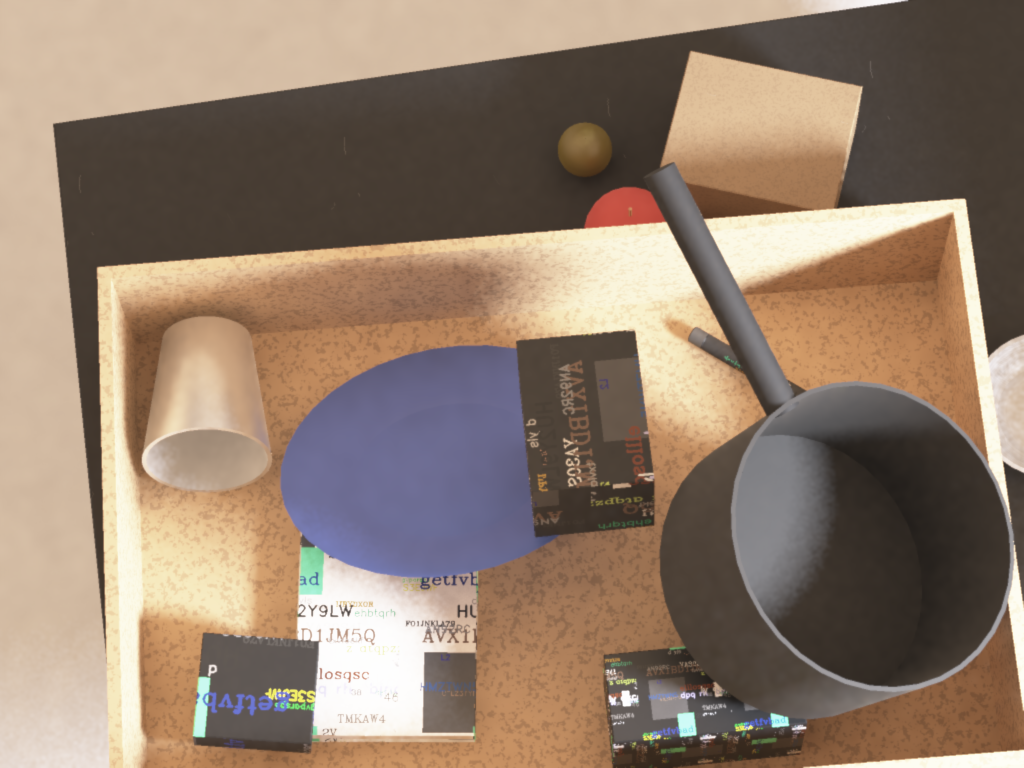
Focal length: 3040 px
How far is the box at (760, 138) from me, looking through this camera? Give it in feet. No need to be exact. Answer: Approx. 7 feet.
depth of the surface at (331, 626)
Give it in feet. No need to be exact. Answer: Approx. 7 feet.
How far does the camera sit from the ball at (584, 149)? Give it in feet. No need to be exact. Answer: Approx. 7 feet.
